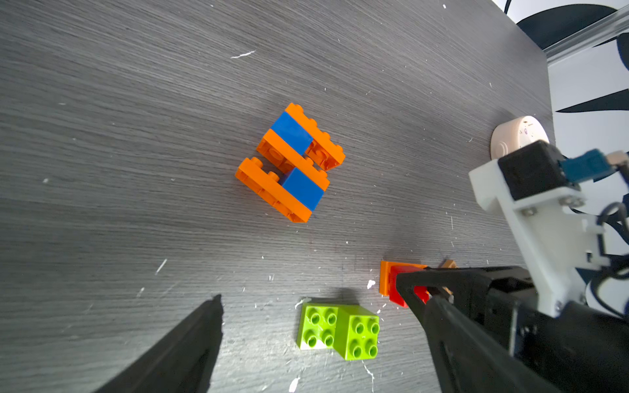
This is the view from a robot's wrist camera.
Input: For alignment with the green two-by-four brick at <339, 326>, what lateral step should the arm take (inches)? Format: JSON Use signs: + is right.
Output: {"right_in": 0.7}
Input: How far ahead, along the approach direction, is the green two-by-four brick at <339, 326> from the gripper fingers (inches)? Format: JSON
Output: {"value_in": 2.3}
Input: how far ahead of the gripper tips is the small green square brick at <319, 315> along its axis
I need it in inches. Format: JSON
Output: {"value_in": 2.3}
Input: How much up-down offset separates the green two-by-four brick at <339, 326> from the TCP's approach line in the tool frame (inches)? Format: JSON Count down as positive.
Output: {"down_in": 3.8}
Input: Could you tell me the side and height adjustment to line the gripper up with the small green square brick at <319, 315> (inches)? Format: JSON Use signs: + is right and down.
Output: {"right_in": 0.1, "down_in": 3.3}
